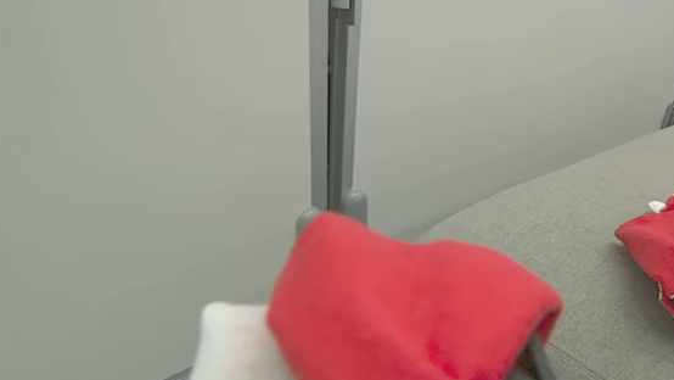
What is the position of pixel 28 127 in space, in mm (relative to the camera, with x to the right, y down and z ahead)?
(-249, -49, 569)

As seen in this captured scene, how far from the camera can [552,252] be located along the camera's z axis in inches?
20.10

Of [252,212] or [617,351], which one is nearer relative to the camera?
[617,351]

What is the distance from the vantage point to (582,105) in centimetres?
113.6

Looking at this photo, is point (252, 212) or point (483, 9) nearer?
point (252, 212)

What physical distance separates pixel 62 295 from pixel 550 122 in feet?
2.736

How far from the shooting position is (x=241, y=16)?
0.647 metres

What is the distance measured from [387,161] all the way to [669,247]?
0.503 meters

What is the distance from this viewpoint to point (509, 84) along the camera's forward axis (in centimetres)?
96.2

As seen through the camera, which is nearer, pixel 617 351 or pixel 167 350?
pixel 617 351

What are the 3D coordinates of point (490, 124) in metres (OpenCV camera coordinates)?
(0.252, -0.111, 0.978)

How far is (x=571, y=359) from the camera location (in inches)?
16.56

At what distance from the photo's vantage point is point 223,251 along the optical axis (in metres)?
0.744

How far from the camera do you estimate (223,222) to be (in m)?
0.729

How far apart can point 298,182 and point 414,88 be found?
0.209 m

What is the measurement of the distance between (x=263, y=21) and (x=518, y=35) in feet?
1.465

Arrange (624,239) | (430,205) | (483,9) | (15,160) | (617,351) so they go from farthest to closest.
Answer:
(430,205)
(483,9)
(15,160)
(624,239)
(617,351)

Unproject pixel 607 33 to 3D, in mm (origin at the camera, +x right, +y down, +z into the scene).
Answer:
(508, -305, 1083)

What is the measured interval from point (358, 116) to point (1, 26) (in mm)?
386

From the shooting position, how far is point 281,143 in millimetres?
739

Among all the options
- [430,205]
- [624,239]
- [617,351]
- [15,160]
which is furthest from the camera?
[430,205]

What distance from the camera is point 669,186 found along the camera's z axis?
23.95 inches

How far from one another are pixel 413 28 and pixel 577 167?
277mm
